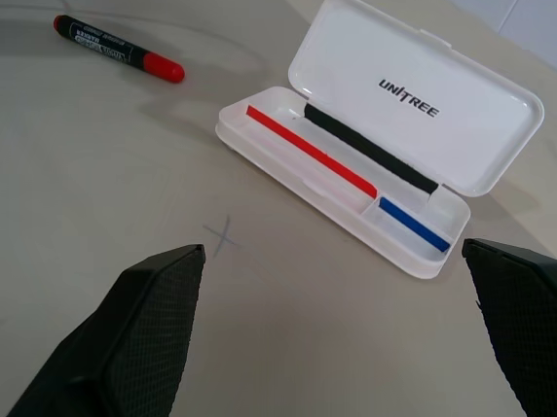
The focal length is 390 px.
### Kindly provide the distance between the white hard plastic pencil case near x=394, y=125 and the red-capped black marker near x=70, y=28. Spell it out.
twenty-nine centimetres

### the white hard plastic pencil case, width
Spell it out.
nineteen centimetres

